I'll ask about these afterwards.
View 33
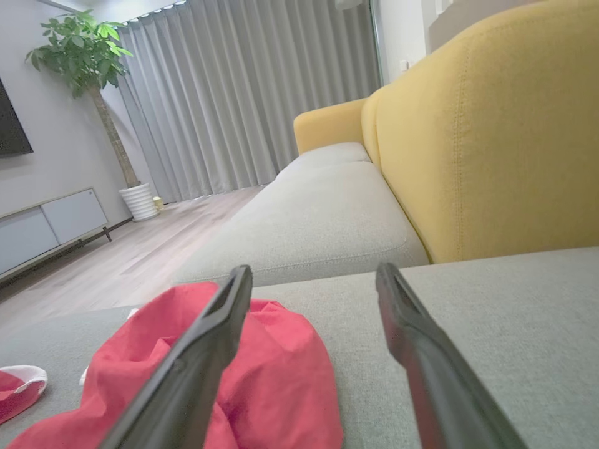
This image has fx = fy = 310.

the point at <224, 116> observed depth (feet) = 12
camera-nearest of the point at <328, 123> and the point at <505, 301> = point at <505, 301>
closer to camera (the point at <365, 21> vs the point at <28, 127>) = point at <28, 127>
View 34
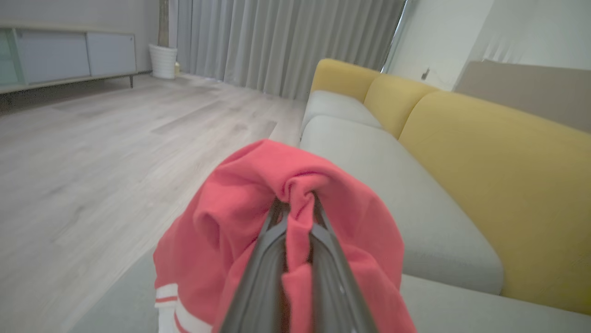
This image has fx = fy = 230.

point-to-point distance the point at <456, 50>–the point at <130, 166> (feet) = 7
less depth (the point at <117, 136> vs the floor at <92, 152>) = floor at <92, 152>
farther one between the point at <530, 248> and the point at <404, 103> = point at <404, 103>
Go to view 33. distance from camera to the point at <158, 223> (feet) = 10
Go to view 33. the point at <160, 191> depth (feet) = 14
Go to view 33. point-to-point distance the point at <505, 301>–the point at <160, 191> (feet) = 14
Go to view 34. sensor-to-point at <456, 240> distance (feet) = 2
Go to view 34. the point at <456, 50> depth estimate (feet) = 5
